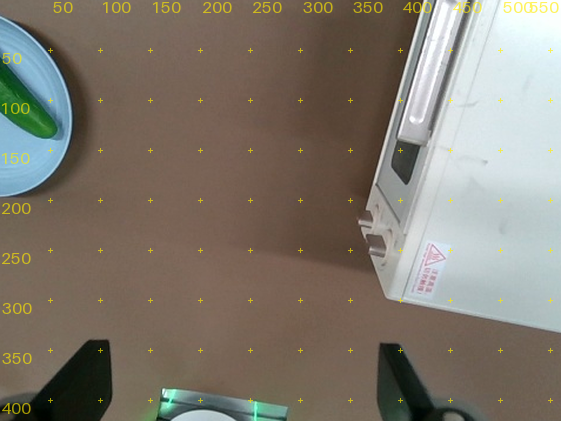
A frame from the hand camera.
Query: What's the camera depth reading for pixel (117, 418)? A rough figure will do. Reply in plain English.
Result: As far as I can tell, pixel (117, 418) is 73 cm from the camera.
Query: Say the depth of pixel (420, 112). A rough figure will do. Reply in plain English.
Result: From the viewpoint of this photo, pixel (420, 112) is 37 cm away.
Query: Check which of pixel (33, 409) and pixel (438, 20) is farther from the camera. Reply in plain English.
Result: Between pixel (438, 20) and pixel (33, 409), the one that lies farther from the camera is pixel (438, 20).
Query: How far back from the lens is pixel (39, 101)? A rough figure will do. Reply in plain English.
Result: From where the picture was taken, pixel (39, 101) is about 55 cm away.
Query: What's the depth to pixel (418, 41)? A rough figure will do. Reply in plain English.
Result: Pixel (418, 41) lies at roughly 49 cm from the camera.
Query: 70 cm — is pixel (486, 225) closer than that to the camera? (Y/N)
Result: Y
